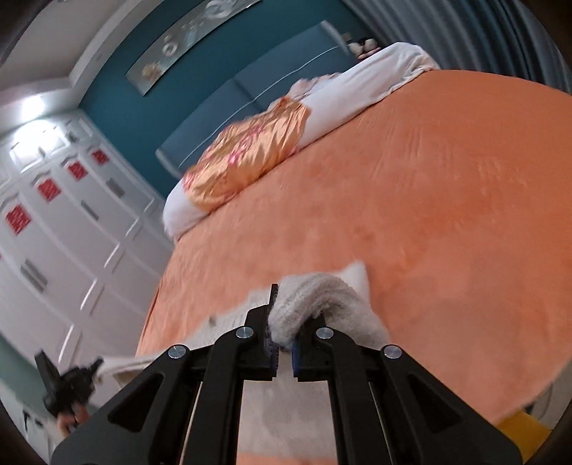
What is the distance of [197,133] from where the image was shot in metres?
1.66

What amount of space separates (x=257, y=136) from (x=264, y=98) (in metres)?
0.92

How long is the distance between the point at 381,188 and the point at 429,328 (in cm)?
29.1

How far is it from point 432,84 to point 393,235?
29.34 inches

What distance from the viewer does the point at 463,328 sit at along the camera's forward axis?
0.16 m

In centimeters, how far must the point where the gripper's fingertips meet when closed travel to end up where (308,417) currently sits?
18.9

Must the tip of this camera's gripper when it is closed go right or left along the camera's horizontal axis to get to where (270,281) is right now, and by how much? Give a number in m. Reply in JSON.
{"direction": "left", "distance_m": 0.033}

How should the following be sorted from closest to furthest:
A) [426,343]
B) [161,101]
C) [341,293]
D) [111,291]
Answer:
[341,293], [426,343], [111,291], [161,101]

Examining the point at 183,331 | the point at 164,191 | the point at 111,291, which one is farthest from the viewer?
the point at 164,191

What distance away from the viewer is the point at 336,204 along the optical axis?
468mm

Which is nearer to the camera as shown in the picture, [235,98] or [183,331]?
[183,331]

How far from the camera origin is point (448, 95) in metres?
0.46

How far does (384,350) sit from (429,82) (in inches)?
39.17

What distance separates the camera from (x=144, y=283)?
1.46m

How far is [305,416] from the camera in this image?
0.19 m

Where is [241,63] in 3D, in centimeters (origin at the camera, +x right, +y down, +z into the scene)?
(-37.2, -141.6, 141.8)

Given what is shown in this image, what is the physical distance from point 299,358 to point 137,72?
2504 millimetres

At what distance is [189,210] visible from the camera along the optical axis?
1.12 meters

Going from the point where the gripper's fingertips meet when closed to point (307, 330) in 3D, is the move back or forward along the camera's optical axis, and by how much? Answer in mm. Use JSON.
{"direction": "back", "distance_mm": 42}

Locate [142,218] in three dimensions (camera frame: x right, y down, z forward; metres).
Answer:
(-1.358, -0.138, 1.771)

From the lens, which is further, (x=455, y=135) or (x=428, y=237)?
(x=455, y=135)

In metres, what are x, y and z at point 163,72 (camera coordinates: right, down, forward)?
(-1.132, -1.480, 1.393)

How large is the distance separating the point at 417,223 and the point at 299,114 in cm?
71.7

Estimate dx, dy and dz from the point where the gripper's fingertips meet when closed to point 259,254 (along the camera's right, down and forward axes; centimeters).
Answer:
(-6.5, 1.6, 40.7)

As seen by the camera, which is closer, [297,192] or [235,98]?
[297,192]

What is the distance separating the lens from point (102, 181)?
57.31 inches

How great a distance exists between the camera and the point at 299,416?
19.3 cm
